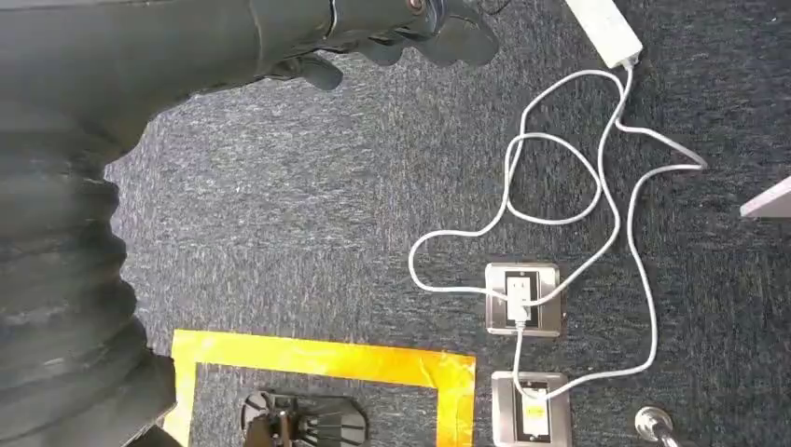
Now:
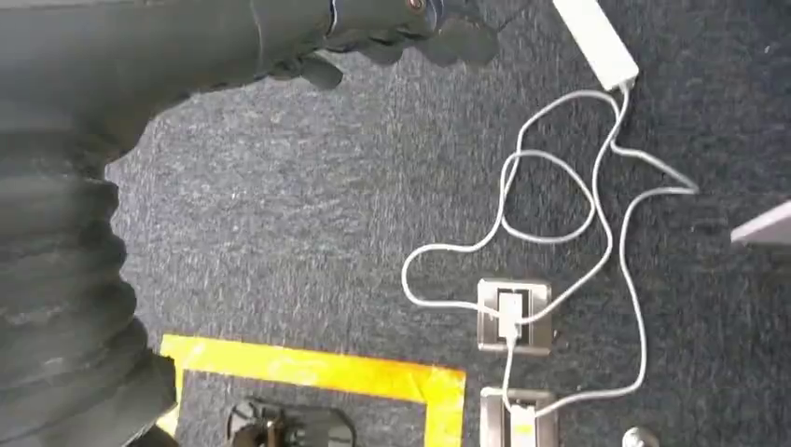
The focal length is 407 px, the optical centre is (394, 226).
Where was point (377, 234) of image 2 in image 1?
[382, 222]
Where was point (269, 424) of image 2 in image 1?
[282, 413]
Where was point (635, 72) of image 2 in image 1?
[639, 48]
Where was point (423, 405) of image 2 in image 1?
[434, 390]
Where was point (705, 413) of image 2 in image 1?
[718, 389]
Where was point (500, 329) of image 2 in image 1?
[509, 312]
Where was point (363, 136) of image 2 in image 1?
[365, 125]
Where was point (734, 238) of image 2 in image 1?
[744, 214]
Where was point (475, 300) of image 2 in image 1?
[483, 285]
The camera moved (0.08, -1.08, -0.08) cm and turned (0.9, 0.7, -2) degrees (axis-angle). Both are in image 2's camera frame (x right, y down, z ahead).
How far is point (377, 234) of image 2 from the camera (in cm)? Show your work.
Match in image 1: (382, 222)
Lens distortion: small
Corrected for the turn = (382, 222) rotated by (-0.9, -0.7, 2) degrees = (377, 228)
Shift in y = 228 - 234 = -6 px, too small to triangulate
Depth by eye ~ 77.6 cm
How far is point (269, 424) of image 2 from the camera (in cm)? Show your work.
Match in image 1: (282, 413)
Lens distortion: small
Corrected for the turn = (282, 413) rotated by (-0.9, -0.7, 2) degrees = (269, 417)
Shift in y = 417 - 424 = -7 px, too small to triangulate
Depth by eye ~ 72.1 cm
